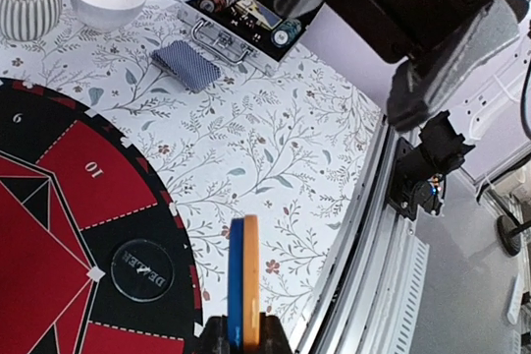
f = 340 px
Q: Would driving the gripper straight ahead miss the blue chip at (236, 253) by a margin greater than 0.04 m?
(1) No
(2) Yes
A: 1
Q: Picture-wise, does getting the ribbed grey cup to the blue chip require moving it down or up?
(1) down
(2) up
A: 1
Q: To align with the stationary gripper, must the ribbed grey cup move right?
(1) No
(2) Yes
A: 2
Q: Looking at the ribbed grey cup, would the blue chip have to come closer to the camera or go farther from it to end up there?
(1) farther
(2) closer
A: 1
